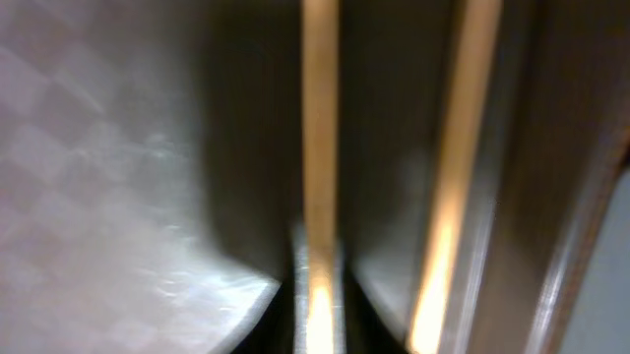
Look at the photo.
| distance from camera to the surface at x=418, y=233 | 9.0 cm. |
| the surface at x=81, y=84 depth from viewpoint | 7.3 cm. |
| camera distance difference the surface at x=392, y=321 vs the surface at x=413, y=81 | 2.5 cm. |
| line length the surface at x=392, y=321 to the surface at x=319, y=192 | 5.2 cm. |
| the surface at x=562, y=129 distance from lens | 7.7 cm. |
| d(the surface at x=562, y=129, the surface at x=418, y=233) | 4.3 cm. |
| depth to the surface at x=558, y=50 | 7.1 cm. |
